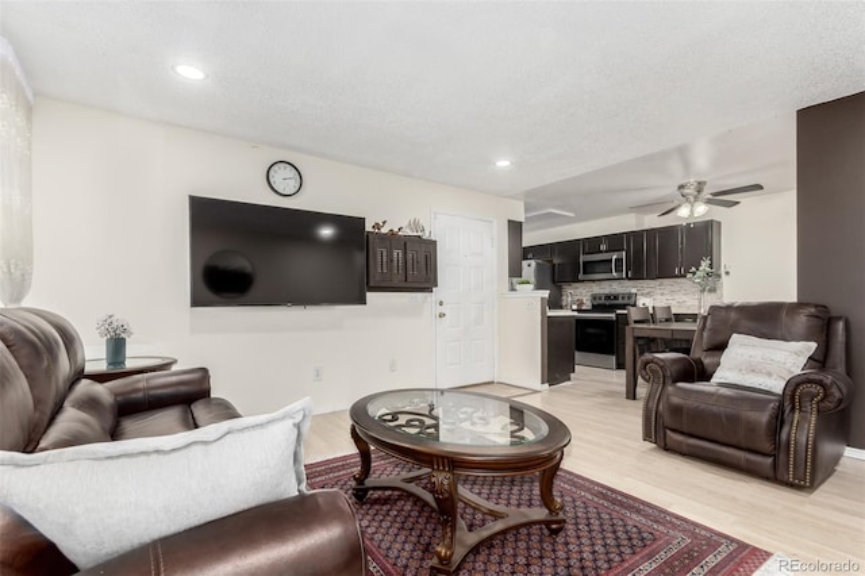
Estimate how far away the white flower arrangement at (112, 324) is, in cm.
253.3
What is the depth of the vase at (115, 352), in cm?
249.6
